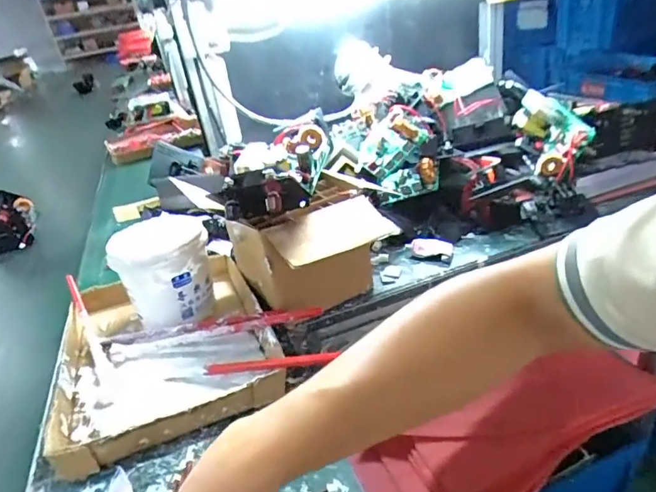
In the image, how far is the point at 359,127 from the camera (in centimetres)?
84.8

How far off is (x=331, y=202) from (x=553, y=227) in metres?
0.346

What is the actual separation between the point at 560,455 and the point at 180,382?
2.223ft

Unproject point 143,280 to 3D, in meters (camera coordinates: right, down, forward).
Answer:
(-0.231, 0.043, 0.594)

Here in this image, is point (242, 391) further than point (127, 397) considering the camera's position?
No

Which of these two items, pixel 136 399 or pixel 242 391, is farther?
pixel 136 399

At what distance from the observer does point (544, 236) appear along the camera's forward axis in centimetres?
69.1

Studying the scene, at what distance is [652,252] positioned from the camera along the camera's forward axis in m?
0.259

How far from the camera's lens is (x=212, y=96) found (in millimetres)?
1039

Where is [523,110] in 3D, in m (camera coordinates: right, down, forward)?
(0.334, -0.232, 0.814)

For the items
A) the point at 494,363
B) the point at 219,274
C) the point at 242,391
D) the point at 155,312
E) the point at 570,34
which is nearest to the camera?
the point at 494,363

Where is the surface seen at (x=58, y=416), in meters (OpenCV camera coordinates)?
(-0.272, 0.172, 0.480)

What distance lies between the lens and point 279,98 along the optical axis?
1149 mm

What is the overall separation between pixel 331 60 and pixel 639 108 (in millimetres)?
743

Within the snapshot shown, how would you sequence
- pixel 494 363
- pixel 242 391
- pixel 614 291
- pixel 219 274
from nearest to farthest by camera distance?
pixel 614 291 < pixel 494 363 < pixel 242 391 < pixel 219 274

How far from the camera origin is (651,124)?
30.44 inches

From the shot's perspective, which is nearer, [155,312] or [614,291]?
[614,291]

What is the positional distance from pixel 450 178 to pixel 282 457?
1.979 feet

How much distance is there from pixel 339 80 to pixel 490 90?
50.0cm

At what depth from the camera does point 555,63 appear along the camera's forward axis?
1.657 m

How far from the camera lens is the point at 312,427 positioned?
0.271 m

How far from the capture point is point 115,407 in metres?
0.522

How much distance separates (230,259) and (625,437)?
0.799 metres
